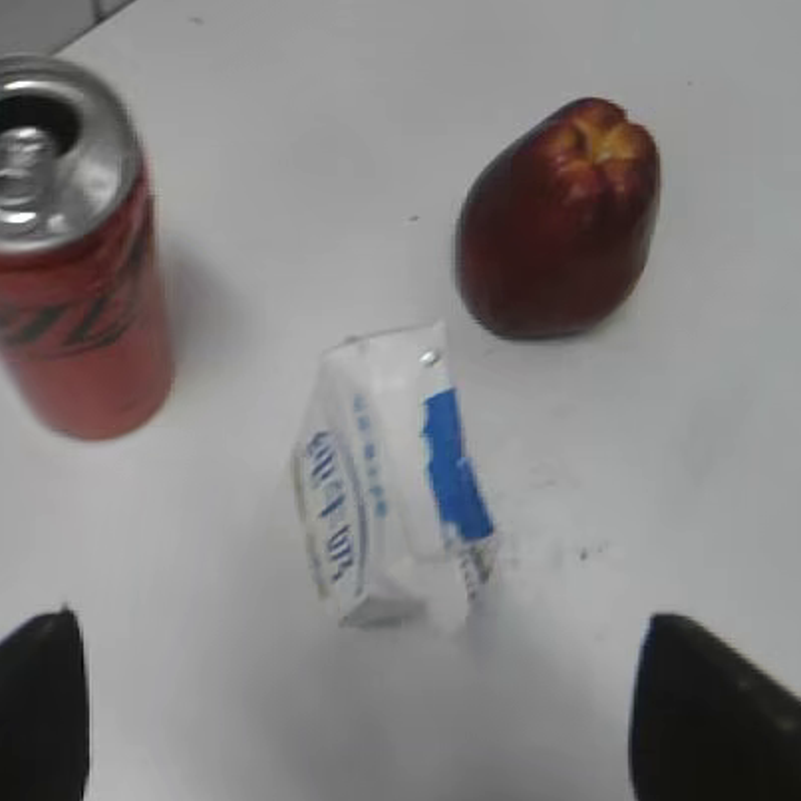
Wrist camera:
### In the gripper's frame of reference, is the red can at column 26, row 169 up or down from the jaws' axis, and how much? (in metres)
0.051 up

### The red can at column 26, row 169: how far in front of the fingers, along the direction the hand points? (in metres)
0.118

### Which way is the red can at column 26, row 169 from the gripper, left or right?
left

